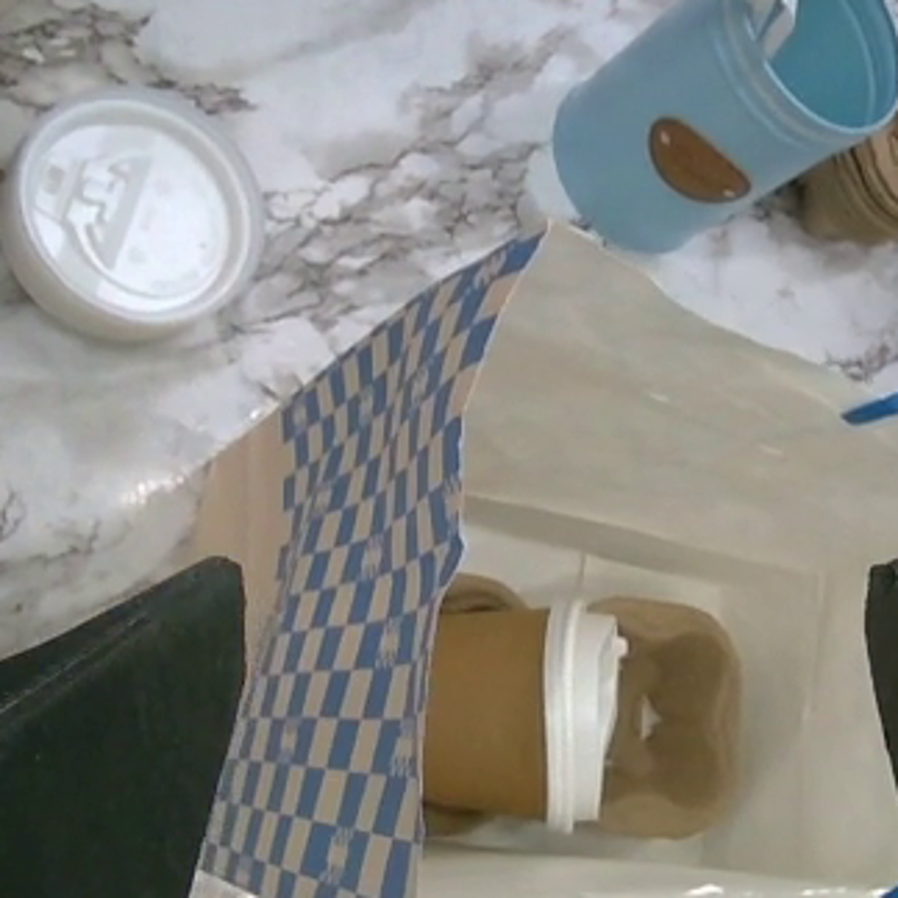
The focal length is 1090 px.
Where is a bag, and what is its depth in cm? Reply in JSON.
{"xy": [543, 429], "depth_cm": 37.3}
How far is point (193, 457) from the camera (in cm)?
45.3
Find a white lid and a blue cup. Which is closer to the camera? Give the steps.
White lid: pixel (129, 221), depth ~ 42.0 cm
Blue cup: pixel (690, 123), depth ~ 51.0 cm
Comparison: 42.0 < 51.0
Answer: white lid
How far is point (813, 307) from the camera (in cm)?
68.0
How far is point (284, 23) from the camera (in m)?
0.518
